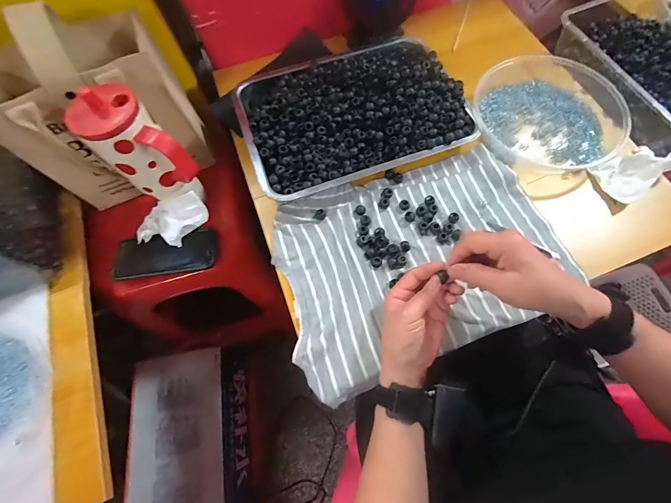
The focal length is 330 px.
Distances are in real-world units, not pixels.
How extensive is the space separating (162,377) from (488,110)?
0.851 meters

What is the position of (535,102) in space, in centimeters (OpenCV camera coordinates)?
(33.4, -24.7, 52.8)

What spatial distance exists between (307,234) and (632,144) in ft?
1.737

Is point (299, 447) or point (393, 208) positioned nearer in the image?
point (393, 208)

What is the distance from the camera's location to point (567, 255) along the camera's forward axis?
1.412ft

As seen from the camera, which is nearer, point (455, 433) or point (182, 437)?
point (455, 433)

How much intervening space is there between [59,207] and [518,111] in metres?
0.774

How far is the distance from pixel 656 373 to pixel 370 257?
0.311 meters

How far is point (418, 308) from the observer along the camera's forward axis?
1.215ft

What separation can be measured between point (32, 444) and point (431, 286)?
21.21 inches

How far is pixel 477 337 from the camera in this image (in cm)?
41.5

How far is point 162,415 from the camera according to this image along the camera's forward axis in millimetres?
738

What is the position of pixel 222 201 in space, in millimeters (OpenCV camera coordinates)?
(-201, -90, 612)

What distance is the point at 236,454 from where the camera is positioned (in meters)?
0.734

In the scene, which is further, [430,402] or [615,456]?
[430,402]

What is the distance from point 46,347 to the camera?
19.33 inches

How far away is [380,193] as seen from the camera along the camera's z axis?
1.610 ft

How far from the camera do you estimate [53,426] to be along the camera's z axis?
1.492 ft

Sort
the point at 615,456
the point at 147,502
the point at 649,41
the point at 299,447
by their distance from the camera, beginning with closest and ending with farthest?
the point at 615,456, the point at 649,41, the point at 147,502, the point at 299,447

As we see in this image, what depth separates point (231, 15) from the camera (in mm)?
631

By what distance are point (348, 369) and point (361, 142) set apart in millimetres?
333

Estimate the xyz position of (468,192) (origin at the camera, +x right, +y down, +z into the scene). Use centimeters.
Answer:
(20.2, -8.8, 48.5)

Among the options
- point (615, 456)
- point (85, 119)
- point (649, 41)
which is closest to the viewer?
point (615, 456)
